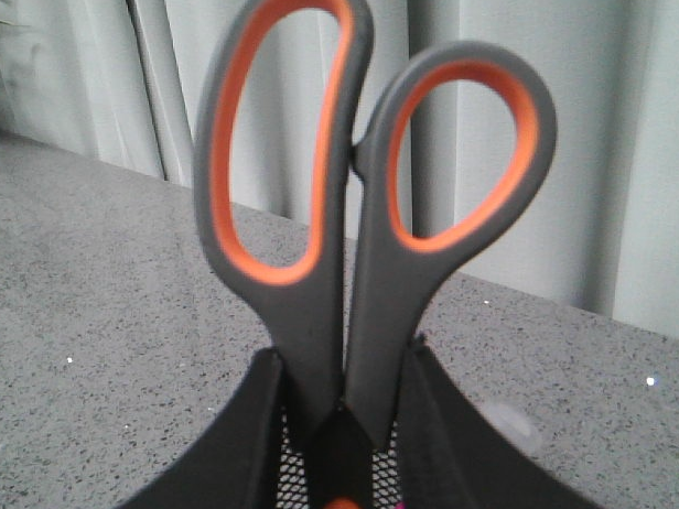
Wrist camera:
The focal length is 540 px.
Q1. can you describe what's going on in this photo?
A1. a pair of scissors with grey and orange handles is pointing down in front of the camera, with dark gripper fingers at the bottom of the view. behind it is a speckled grey surface, and a pale ridged backdrop runs along the top.

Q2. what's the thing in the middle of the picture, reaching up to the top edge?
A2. a pair of scissors

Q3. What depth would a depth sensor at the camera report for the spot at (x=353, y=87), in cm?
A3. Close to 11.7 centimeters.

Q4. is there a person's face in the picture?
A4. no, there isn't

